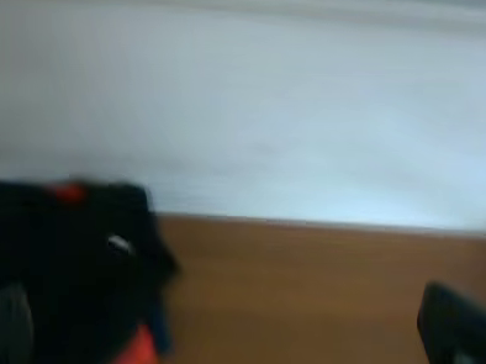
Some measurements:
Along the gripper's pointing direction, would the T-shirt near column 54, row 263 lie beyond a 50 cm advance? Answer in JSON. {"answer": false}
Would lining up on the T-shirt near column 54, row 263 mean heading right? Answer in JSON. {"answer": false}
